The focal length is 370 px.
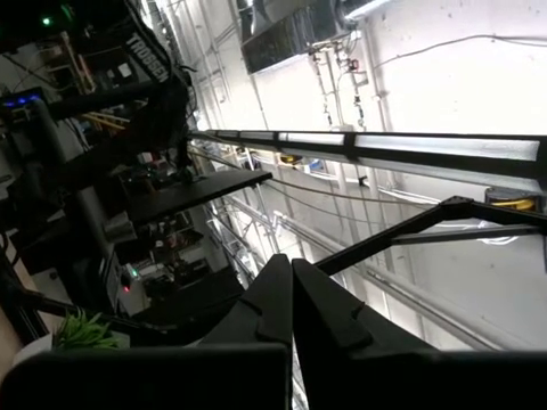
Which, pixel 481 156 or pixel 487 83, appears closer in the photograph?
pixel 481 156

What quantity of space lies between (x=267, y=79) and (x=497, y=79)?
2.678 metres

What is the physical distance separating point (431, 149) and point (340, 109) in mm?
1602

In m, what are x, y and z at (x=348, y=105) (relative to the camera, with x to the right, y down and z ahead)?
(0.650, -0.874, 3.269)

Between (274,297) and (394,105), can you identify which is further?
(394,105)

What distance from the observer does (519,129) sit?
6.903ft

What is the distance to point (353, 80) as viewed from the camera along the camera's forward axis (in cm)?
311.3

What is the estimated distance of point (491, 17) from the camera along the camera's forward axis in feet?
6.820

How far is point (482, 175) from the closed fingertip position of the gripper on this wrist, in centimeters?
173.5

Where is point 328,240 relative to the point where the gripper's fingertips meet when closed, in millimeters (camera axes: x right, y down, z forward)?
(606, 383, 4053)

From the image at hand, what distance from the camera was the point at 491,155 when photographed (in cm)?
153.0

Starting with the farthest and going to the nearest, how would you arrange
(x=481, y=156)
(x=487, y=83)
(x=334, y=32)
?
(x=334, y=32)
(x=487, y=83)
(x=481, y=156)

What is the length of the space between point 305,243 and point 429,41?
282.5 cm

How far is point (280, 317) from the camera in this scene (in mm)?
69

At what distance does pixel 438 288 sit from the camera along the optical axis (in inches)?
121.82

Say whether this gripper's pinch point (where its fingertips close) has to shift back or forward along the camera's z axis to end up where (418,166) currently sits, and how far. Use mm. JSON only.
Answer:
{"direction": "forward", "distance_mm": 1847}

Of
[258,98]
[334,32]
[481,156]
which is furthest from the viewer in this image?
[258,98]

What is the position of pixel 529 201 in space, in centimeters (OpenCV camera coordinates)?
(137.2, -2.1, 201.4)

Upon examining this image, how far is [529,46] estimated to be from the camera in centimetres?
194.9

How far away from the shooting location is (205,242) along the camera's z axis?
15.777ft

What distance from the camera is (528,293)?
7.901 ft

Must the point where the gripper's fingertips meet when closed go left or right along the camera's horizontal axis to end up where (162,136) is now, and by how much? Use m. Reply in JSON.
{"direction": "left", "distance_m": 0.199}

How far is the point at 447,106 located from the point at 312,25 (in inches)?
48.11

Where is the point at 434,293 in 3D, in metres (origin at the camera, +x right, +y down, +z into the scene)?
(1.359, 0.748, 3.149)

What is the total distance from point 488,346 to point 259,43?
130.17 inches

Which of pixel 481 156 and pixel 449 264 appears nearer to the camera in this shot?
pixel 481 156

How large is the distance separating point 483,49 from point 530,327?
179.5cm
